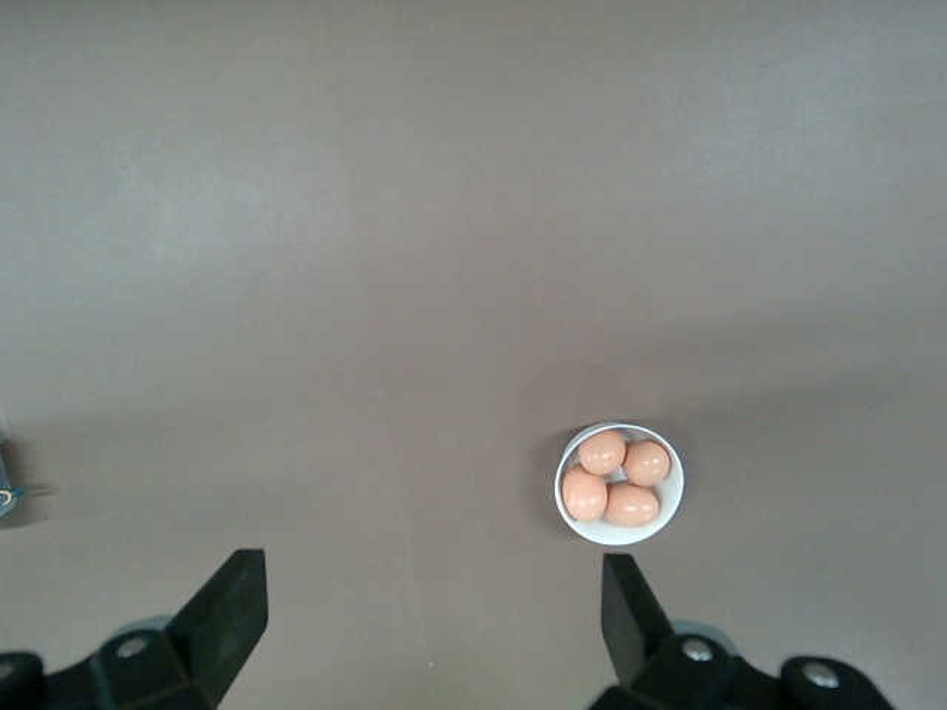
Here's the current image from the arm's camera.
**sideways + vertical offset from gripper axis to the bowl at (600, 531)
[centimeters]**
right: 13 and down: 14

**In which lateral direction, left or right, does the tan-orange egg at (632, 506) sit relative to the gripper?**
right

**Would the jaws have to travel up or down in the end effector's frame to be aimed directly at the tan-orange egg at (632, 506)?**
down

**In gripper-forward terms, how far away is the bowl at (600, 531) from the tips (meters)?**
0.35

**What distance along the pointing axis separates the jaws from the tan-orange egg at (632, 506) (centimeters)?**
33

